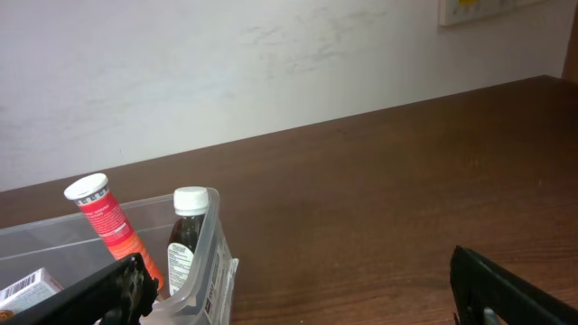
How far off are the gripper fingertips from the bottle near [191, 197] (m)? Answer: The gap from the gripper tips to the bottle near [191, 197] is around 0.19 m.
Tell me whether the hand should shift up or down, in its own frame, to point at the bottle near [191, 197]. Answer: In the gripper's frame, the vertical direction toward the bottle near [191, 197] is down.
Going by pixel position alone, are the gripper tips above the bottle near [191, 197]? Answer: No.
